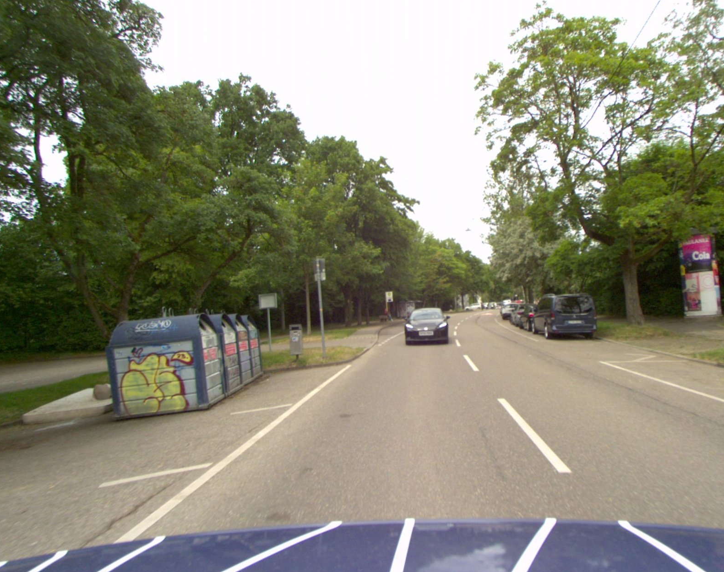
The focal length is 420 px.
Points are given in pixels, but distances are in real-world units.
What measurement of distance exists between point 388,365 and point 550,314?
8035mm

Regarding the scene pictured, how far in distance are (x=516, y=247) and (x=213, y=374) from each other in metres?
28.1

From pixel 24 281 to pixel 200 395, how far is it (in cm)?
2099

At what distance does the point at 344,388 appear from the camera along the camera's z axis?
8.92 meters

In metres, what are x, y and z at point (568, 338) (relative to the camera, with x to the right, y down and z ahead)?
(8.68, 2.17, 16.27)

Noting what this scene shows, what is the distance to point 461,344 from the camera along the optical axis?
18253 millimetres

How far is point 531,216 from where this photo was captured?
16.7 metres

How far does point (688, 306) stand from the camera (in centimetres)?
1714

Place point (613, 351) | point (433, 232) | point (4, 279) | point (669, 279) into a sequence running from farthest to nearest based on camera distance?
point (433, 232) > point (4, 279) > point (669, 279) > point (613, 351)

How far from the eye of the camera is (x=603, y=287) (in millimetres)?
25804

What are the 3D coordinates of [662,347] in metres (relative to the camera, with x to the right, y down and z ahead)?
(10.23, 2.08, 12.87)

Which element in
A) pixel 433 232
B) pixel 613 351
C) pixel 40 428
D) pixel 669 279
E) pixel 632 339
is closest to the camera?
pixel 40 428

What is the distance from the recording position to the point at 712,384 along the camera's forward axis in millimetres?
7563

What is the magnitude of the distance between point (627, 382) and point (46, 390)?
48.5 feet

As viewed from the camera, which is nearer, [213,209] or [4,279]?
[213,209]

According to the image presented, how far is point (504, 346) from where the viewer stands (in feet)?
53.6

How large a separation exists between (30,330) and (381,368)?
2048 centimetres

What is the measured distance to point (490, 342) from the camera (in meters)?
18.2

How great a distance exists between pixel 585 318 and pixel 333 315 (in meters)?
35.9

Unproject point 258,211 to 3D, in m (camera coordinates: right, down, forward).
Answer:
(-2.93, -2.17, 13.00)

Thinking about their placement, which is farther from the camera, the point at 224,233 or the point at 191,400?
the point at 224,233

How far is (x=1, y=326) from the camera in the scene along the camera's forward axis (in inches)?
879

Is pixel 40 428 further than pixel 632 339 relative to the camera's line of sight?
No
